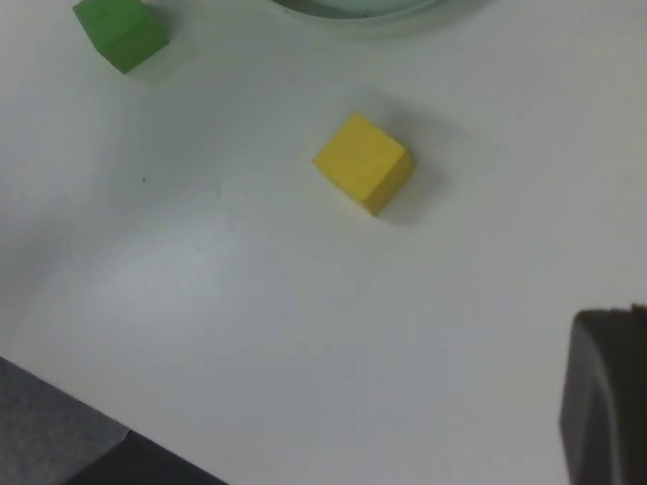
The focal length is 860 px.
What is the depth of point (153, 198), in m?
0.50
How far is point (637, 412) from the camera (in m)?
0.09
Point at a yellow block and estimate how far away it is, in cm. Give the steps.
Location: (364, 161)
Opposite edges: (333, 137), (397, 188)
Span in the image = sqrt((397 - 333)^2 + (188 - 137)^2) = 82 px
Real span: about 4.2 cm
Depth = focal length * real span / span in the image = 860 * 4.2 / 82 = 44.0 cm
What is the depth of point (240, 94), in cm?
50.0
